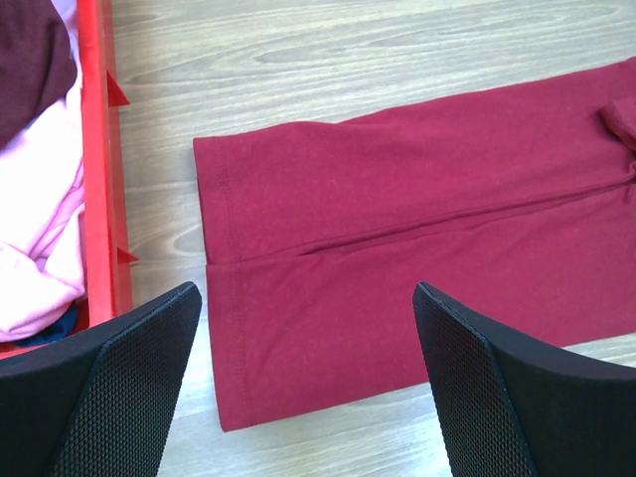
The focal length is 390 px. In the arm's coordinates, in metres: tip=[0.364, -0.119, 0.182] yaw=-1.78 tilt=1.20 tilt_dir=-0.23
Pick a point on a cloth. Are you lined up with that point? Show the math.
Cloth: pixel (491, 196)
Going straight down, the gripper lands at: (301, 332)
Gap right in the image ≈ 0.163 m
Gap up in the image ≈ 0.116 m
Image right, in the arm's axes = (cos(yaw), sin(yaw)) = (cos(-1.78), sin(-1.78)) = (-0.208, -0.978)
Image up, in the arm's axes = (-sin(yaw), cos(yaw)) = (0.978, -0.208)
Move = gap right · image right + gap up · image up = 0.163 · (-0.208, -0.978) + 0.116 · (0.978, -0.208) = (0.080, -0.184) m
New position = tip + move = (0.364, -0.119) + (0.080, -0.184) = (0.444, -0.303) m
Distance to move = √(0.080² + (-0.184)²) = 0.201 m
Lined up (within 0.02 m)? 0.201 ≥ 0.02, so no
